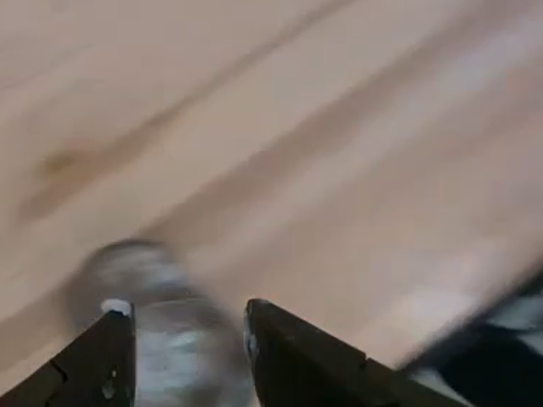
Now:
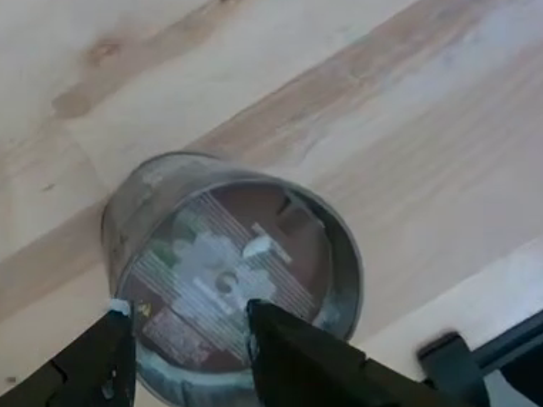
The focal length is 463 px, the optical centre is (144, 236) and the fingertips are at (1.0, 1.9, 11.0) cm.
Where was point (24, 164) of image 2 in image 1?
out of view
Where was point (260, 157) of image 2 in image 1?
[194, 239]
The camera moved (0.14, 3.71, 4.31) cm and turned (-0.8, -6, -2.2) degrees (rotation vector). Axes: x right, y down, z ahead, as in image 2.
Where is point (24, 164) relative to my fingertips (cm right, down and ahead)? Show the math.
Same point in image 1: out of view, so can't triangulate
Estimated depth ≈ 21.0 cm
Right of the camera = (x - centre x) · depth / focal length = (24 - 144) · 21.0 / 463 = -5.4 cm
Down from the camera = (y - centre y) · depth / focal length = (164 - 236) · 21.0 / 463 = -3.3 cm
From the fingertips = (right, down, depth) - fingertips = (-5.4, -3.3, 21.0) - (1.0, 1.9, 11.0) = (-6.4, -5.2, 10.0) cm
If I closed now, would that point be between the fingertips? no
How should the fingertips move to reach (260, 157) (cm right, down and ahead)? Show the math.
Same point in image 1: (194, 239)
Lens distortion: small
Corrected for the turn = (194, 239) rotated by (0.8, 6, 2.2) degrees = (244, 235)
Shift in y = 235 - 157 = 78 px
Pixels from centre = 235 - 236 = -1 px
Depth = (focal length · move down - pixels from centre · move ahead) / shift = (463 · 3.71 - (-1) · 4.31) / 78 = (1717.73 - (-4.31)) / 78 = 1722.04 / 78 = 22.1 cm
Right of the camera = (x - centre x) · depth / focal length = (260 - 144) · 22.1 / 463 = 5.5 cm
Down from the camera = (y - centre y) · depth / focal length = (157 - 236) · 22.1 / 463 = -3.8 cm
From the fingertips = (right, down, depth) - fingertips = (5.5, -3.8, 22.1) - (1.0, 1.9, 11.0) = (4.5, -5.7, 11.1) cm
If I closed now, would that point be between the fingertips? no
